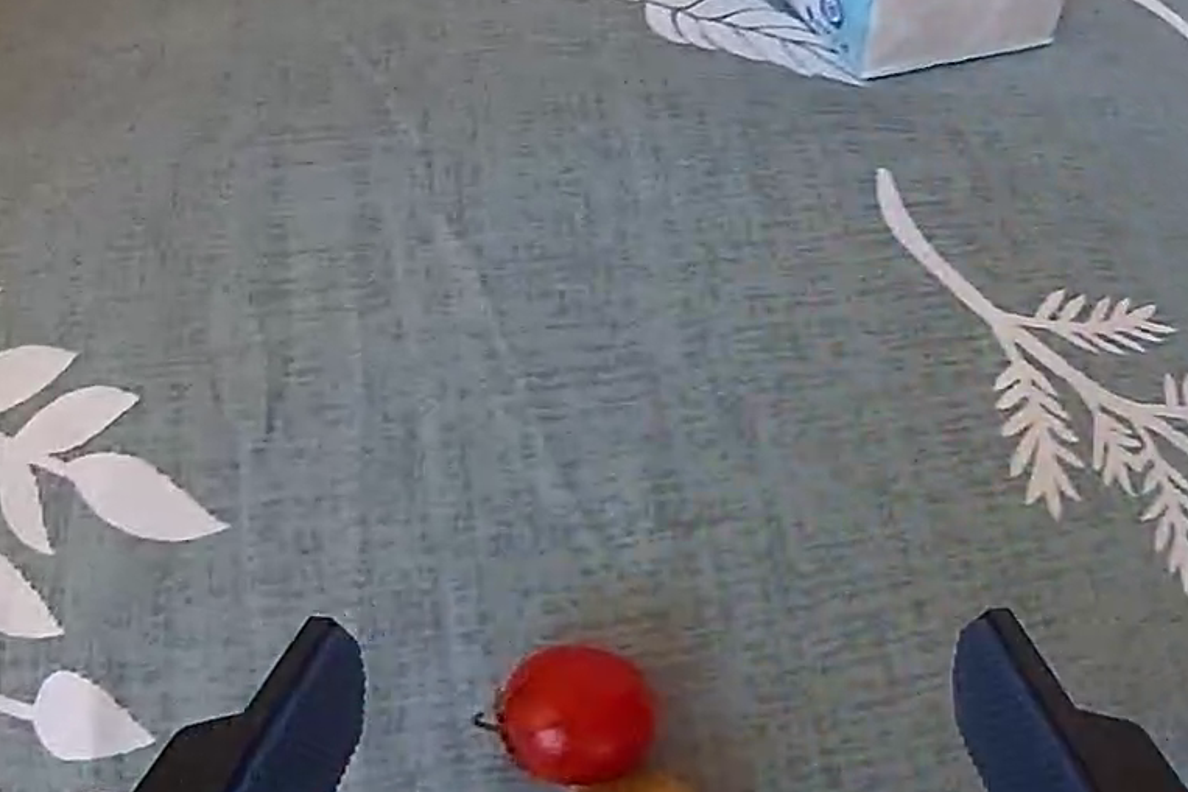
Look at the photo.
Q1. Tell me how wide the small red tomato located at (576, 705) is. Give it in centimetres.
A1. about 2.8 cm

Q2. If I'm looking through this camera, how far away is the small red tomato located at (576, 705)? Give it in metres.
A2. about 0.156 m

